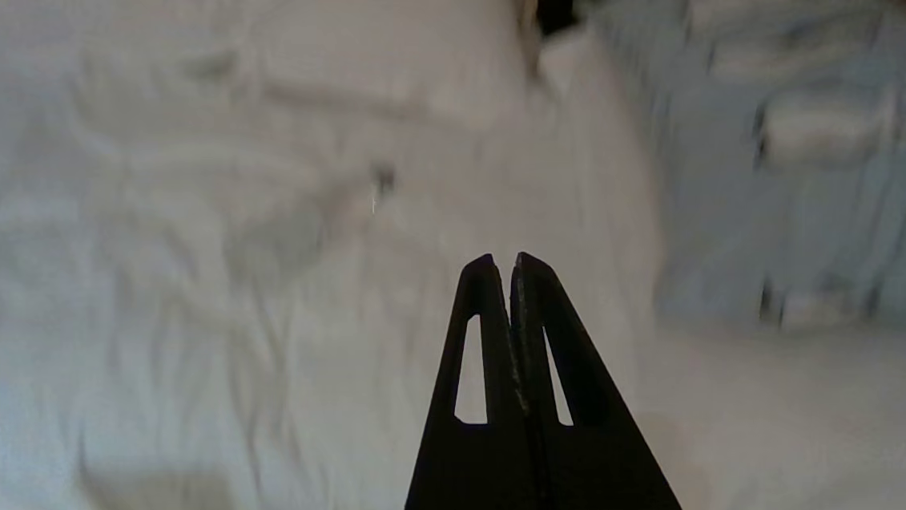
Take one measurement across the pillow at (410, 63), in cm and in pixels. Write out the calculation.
Real size ~ 40.1 cm
Edges: (259, 63), (525, 63)
Size in the image = 525 - 259 = 266 px
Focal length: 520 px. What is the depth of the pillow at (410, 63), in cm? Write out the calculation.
Distance from the camera = focal length * real size / size in the image = 520 * 40.1 / 266 = 78.4 cm
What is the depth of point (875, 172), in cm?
35.4
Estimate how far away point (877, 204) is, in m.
0.350
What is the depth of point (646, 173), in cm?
55.9
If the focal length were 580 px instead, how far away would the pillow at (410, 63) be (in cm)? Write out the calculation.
Distance from the camera = focal length * real size / size in the image = 580 * 40.1 / 266 = 87.4 cm
